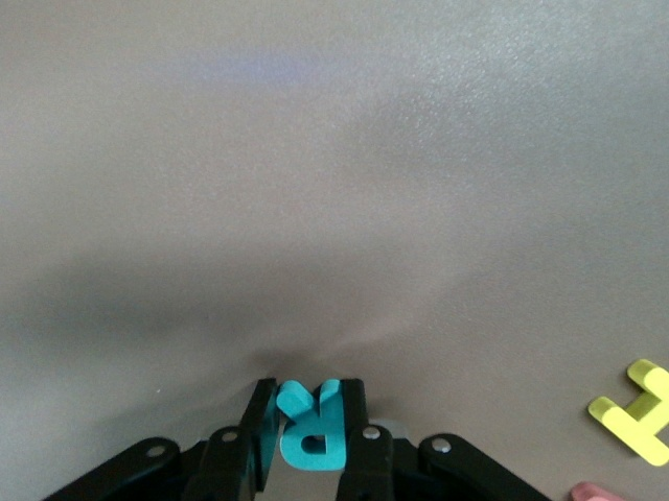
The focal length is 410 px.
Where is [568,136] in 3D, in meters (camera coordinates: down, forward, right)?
(-0.040, 0.138, 0.079)

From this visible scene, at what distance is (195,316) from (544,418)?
0.460ft

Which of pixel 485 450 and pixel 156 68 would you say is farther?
pixel 485 450

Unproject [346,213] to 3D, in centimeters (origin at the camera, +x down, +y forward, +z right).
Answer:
(-1.4, 14.5, 0.3)

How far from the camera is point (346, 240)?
147 mm

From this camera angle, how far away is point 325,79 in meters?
0.137

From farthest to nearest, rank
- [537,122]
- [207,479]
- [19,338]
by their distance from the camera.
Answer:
[19,338], [537,122], [207,479]

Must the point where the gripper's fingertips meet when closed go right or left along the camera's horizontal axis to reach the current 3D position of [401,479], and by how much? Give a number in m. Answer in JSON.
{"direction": "right", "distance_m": 0.028}

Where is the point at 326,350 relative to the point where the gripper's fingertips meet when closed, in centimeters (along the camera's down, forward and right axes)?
(-2.2, -0.9, 0.7)

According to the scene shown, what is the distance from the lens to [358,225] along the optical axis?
0.478 ft

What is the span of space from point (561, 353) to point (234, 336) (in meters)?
0.124

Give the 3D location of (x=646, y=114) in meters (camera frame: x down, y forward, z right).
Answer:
(-0.047, 0.136, 0.105)

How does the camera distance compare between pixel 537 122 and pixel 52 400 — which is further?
pixel 52 400

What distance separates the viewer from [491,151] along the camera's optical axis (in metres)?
0.139

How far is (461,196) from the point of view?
0.143 meters

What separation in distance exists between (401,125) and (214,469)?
11.7cm

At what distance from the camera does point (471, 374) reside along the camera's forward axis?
15.4cm

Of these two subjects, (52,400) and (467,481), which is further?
(52,400)

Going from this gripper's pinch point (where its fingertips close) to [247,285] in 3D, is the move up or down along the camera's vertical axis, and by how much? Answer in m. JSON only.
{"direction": "up", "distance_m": 0.047}

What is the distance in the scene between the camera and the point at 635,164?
13.8 cm

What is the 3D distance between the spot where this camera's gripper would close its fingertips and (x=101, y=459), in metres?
0.091

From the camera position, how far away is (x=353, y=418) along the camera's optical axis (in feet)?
0.417

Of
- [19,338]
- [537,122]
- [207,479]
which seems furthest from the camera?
[19,338]

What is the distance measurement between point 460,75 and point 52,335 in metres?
0.180

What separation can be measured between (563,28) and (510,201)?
0.058 metres

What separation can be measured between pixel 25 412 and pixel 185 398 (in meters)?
0.067

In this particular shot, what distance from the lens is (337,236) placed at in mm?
147
